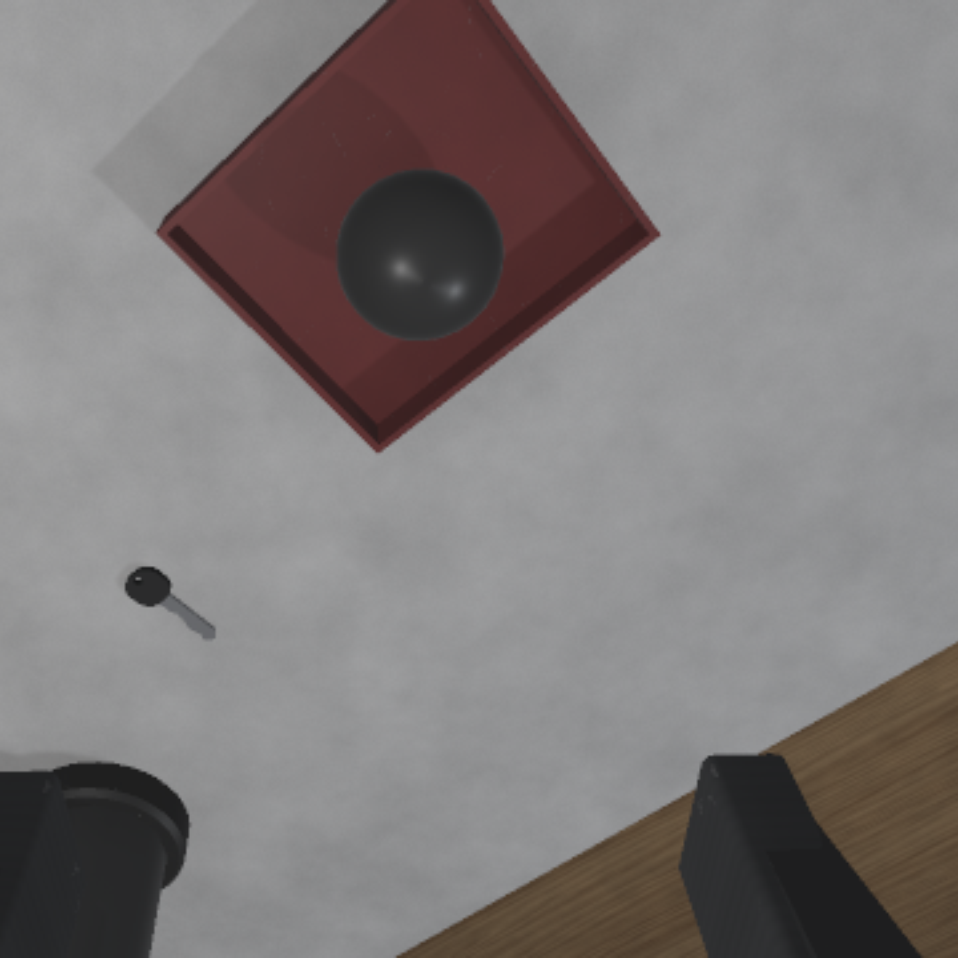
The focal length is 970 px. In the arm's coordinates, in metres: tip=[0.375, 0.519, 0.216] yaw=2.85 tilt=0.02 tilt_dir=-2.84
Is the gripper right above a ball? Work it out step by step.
Ball: at (419, 254)
Going straight down, the gripper lands at: (351, 244)
Offset right in the picture: about 0.021 m
Offset up in the picture: about 0.000 m
Picture right, in the arm's axes = (cos(yaw), sin(yaw)) = (cos(2.85), sin(2.85)) = (-0.958, 0.287)
Picture up, in the arm's axes = (-sin(yaw), cos(yaw)) = (-0.287, -0.958)
Move = offset right * picture right + offset up * picture up = 0.021 * (-0.958, 0.287) + 0.000 * (-0.287, -0.958) = (-0.020, 0.006) m
New position = tip + move = (0.375, 0.519) + (-0.020, 0.006) = (0.355, 0.525) m
Distance to move = sqrt((-0.020)^2 + 0.006^2) = 0.021 m
Lined up (within 0.02 m)? 0.021 >= 0.02, so no
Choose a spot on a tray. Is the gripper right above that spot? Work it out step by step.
Tray: at (376, 129)
Going straight down, the gripper lands at: (351, 244)
Offset right in the picture: about 0.011 m
Offset up in the picture: about 0.027 m
Picture right, in the arm's axes = (cos(yaw), sin(yaw)) = (cos(2.85), sin(2.85)) = (-0.958, 0.287)
Picture up, in the arm's axes = (-sin(yaw), cos(yaw)) = (-0.287, -0.958)
Move = offset right * picture right + offset up * picture up = 0.011 * (-0.958, 0.287) + 0.027 * (-0.287, -0.958) = (-0.018, -0.023) m
New position = tip + move = (0.375, 0.519) + (-0.018, -0.023) = (0.357, 0.496) m
Distance to move = sqrt((-0.018)^2 + (-0.023)^2) = 0.029 m
Lined up (within 0.02 m)? 0.029 >= 0.02, so no
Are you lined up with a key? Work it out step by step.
Key: at (158, 592)
Going straight down, the gripper lands at: (351, 244)
Offset right in the picture: about -0.091 m
Offset up in the picture: about -0.167 m
Picture right, in the arm's axes = (cos(yaw), sin(yaw)) = (cos(2.85), sin(2.85)) = (-0.958, 0.287)
Picture up, in the arm's axes = (-sin(yaw), cos(yaw)) = (-0.287, -0.958)
Move = offset right * picture right + offset up * picture up = -0.091 * (-0.958, 0.287) + (-0.167) * (-0.287, -0.958) = (0.135, 0.134) m
New position = tip + move = (0.375, 0.519) + (0.135, 0.134) = (0.510, 0.653) m
Distance to move = sqrt(0.135^2 + 0.134^2) = 0.190 m
Lined up (within 0.02 m)? 0.190 >= 0.02, so no
